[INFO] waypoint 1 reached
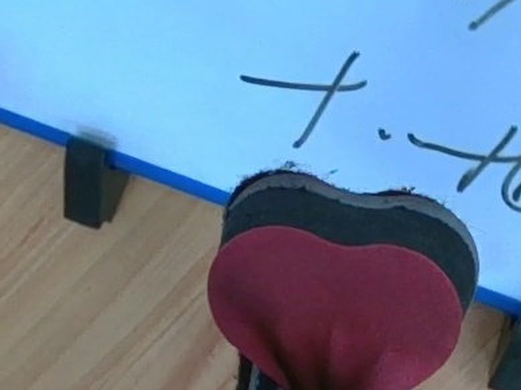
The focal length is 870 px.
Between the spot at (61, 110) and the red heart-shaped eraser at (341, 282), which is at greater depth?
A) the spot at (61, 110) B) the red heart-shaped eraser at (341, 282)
A) the spot at (61, 110)
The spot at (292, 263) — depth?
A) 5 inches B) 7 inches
A) 5 inches
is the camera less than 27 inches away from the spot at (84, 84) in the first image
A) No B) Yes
B) Yes
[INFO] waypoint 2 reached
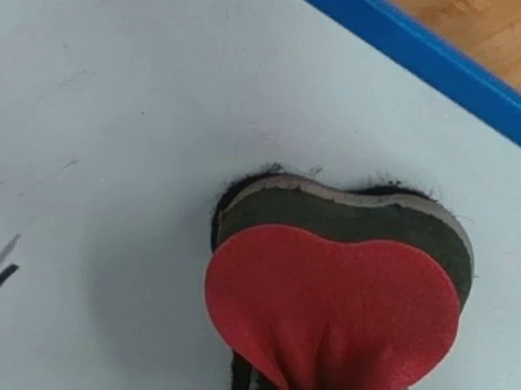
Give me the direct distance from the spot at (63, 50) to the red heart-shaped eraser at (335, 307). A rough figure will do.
2 inches
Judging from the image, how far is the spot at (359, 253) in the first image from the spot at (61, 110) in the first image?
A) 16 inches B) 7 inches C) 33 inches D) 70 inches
B) 7 inches
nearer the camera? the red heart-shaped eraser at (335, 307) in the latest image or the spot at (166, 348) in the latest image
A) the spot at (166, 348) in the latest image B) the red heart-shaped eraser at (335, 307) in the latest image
B) the red heart-shaped eraser at (335, 307) in the latest image
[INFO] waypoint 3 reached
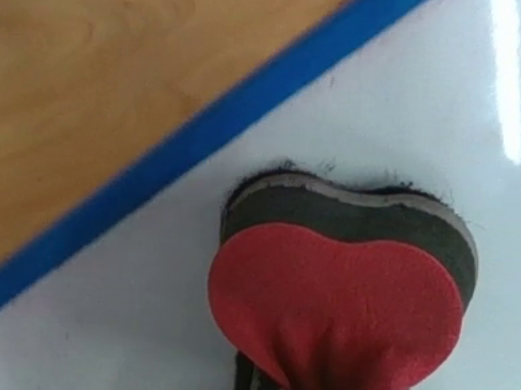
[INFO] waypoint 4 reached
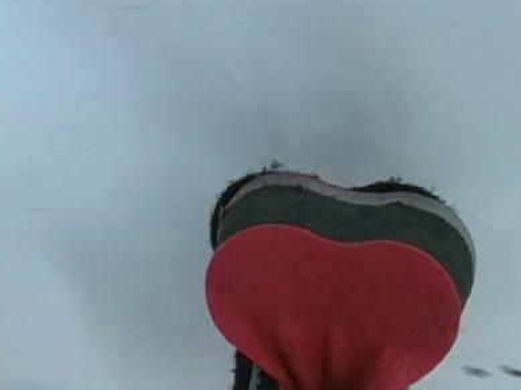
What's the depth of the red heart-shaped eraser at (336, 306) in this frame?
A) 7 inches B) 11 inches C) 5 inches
C) 5 inches
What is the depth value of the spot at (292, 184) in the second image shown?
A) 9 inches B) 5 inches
B) 5 inches
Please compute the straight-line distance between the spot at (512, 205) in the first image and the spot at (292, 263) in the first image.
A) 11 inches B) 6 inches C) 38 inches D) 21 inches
B) 6 inches
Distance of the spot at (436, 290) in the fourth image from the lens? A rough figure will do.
5 inches
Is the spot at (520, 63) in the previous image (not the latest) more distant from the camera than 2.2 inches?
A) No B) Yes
B) Yes
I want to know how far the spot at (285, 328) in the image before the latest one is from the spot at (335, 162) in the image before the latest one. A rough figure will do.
1 inch
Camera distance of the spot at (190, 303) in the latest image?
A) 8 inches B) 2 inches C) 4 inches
A) 8 inches
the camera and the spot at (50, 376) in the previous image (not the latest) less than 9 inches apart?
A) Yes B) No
A) Yes
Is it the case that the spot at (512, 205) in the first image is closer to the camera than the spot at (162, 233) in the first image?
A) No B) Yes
B) Yes
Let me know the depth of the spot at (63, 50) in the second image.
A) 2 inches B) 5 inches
B) 5 inches
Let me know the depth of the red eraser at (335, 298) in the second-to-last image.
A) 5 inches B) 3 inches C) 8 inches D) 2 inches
A) 5 inches
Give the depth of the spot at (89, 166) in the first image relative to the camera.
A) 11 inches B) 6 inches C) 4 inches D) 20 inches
A) 11 inches
